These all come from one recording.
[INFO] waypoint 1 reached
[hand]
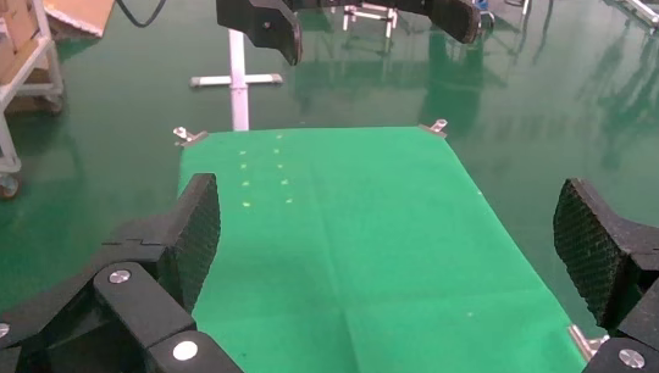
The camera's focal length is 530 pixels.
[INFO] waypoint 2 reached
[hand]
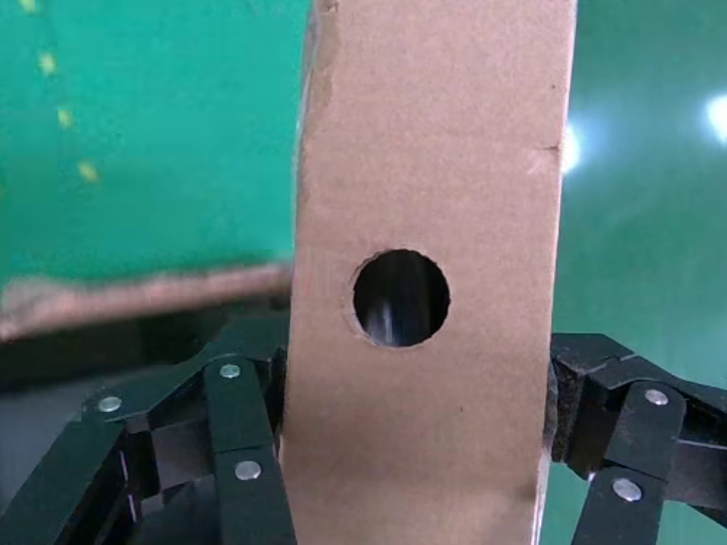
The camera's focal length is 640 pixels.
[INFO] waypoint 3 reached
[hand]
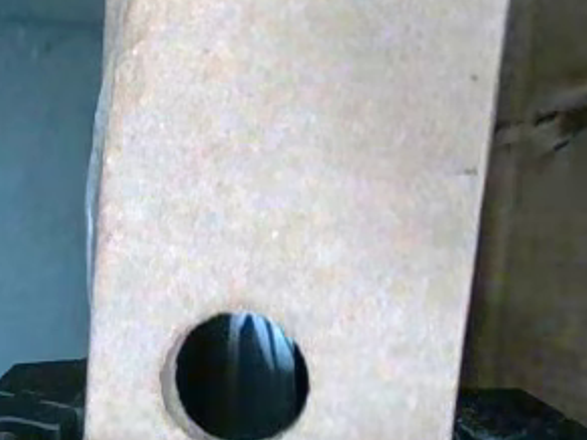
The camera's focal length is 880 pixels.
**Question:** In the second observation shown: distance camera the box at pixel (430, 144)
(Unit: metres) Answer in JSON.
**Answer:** {"value_m": 0.114}

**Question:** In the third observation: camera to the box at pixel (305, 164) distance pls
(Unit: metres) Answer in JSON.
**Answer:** {"value_m": 0.115}

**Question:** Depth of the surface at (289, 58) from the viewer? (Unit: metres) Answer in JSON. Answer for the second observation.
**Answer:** {"value_m": 0.640}

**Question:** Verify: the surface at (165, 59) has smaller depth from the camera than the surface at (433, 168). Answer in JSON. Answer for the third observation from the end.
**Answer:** {"value": false}

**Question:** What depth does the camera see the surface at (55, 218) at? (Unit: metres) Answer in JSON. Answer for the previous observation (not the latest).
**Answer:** {"value_m": 0.546}

